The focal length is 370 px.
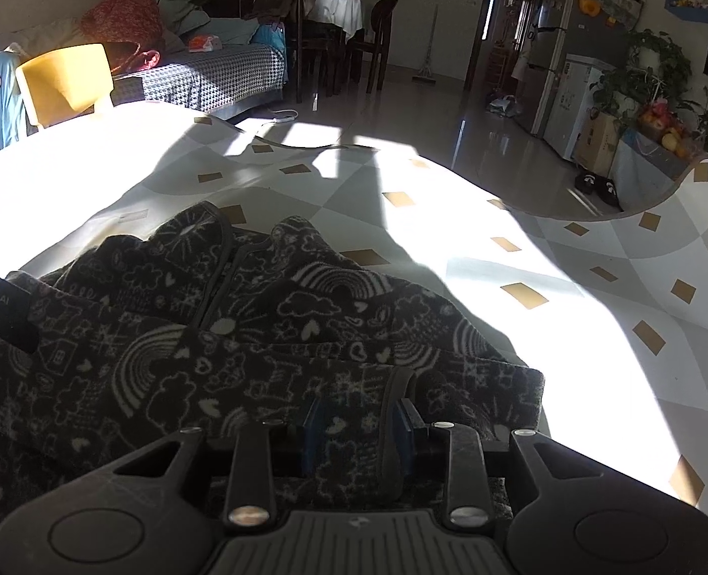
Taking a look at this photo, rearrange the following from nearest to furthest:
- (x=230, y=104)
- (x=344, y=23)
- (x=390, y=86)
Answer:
(x=230, y=104), (x=344, y=23), (x=390, y=86)

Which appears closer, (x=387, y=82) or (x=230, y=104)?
(x=230, y=104)

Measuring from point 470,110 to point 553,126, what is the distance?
0.76 metres

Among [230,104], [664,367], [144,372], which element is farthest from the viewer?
[230,104]

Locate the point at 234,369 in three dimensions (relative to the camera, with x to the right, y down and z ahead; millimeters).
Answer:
(-71, 48, 211)

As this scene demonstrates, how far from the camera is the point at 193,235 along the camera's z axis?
0.28 m

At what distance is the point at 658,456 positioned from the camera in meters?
0.20

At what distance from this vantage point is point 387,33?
227.0cm

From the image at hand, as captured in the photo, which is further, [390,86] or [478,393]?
[390,86]

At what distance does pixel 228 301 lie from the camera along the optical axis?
0.861ft

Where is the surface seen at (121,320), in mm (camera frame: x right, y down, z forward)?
(-165, 20, 230)

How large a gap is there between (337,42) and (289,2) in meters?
0.49

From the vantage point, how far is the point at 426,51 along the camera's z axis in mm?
3505

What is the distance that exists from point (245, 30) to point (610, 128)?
1830mm

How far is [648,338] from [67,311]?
1.773ft

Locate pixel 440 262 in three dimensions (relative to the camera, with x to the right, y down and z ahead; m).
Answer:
(0.091, -0.027, 0.389)

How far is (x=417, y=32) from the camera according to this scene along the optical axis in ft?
11.13

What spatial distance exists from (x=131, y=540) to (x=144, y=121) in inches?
30.45

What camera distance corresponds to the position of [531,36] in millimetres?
2281

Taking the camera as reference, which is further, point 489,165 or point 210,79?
point 489,165

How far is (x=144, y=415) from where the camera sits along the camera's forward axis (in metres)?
0.17

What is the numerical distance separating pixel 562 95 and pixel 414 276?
2362mm

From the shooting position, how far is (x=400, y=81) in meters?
3.19
